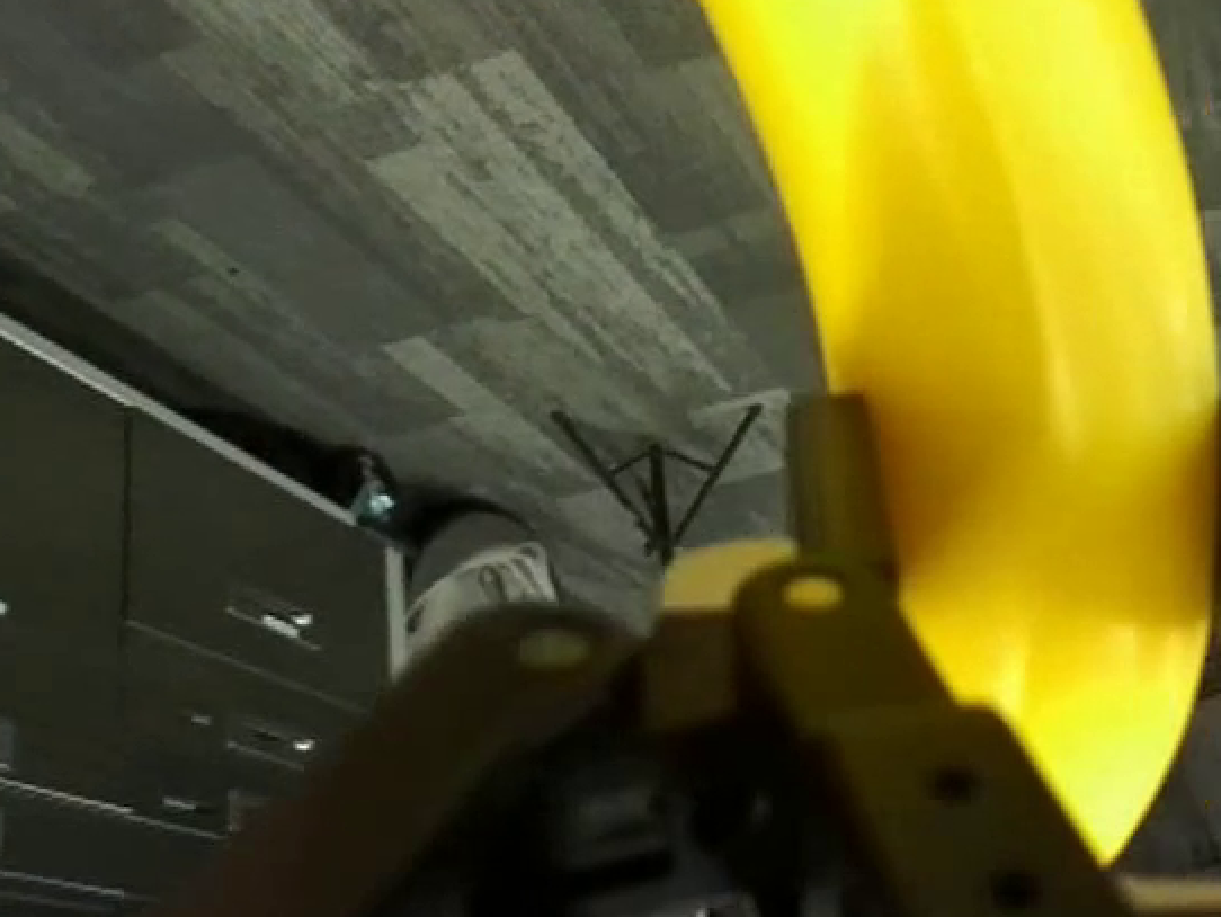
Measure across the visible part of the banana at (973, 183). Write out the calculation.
Real size: about 3.5 cm
Edges: (801, 255), (1170, 103)
Apparent size = sqrt((1170 - 801)^2 + (255 - 103)^2) = 399 px
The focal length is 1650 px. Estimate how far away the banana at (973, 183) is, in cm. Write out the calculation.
Depth = focal length * real size / apparent size = 1650 * 3.5 / 399 = 14.5 cm
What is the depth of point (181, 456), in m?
2.15
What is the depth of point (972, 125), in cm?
13.7
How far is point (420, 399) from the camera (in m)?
2.46
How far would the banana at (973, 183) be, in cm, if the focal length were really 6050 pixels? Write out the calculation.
Depth = focal length * real size / apparent size = 6050 * 3.5 / 399 = 53.1 cm
